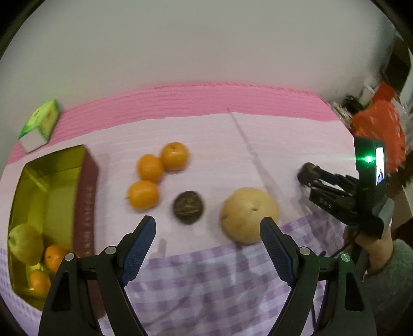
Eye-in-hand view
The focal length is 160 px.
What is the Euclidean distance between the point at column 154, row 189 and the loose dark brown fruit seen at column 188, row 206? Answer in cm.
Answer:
~4.6 centimeters
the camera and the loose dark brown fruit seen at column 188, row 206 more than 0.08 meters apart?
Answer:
yep
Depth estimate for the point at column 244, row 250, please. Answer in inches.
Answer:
Maybe 6.8 inches.
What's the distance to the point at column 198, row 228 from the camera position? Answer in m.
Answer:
I'd estimate 0.184 meters.
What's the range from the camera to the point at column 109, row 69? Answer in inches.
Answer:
Close to 10.8 inches.
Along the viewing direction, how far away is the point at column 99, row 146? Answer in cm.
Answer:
Roughly 23.8 centimeters.
